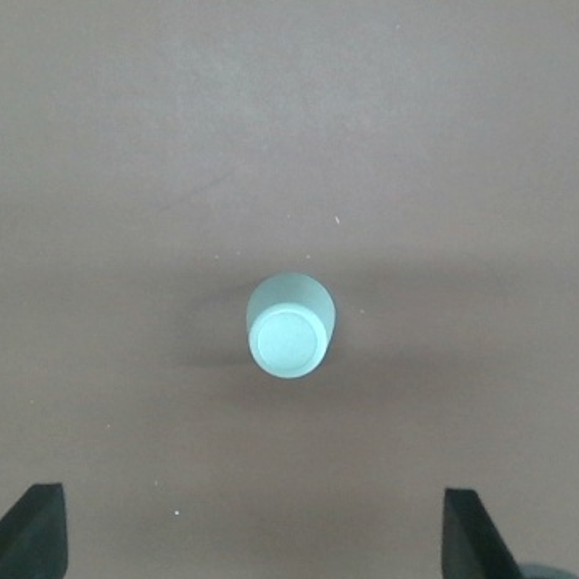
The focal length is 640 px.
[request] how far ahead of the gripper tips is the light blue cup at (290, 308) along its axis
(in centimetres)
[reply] 29.7
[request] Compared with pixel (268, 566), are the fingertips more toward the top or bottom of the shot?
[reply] top
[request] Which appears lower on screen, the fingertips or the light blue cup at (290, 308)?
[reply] the fingertips
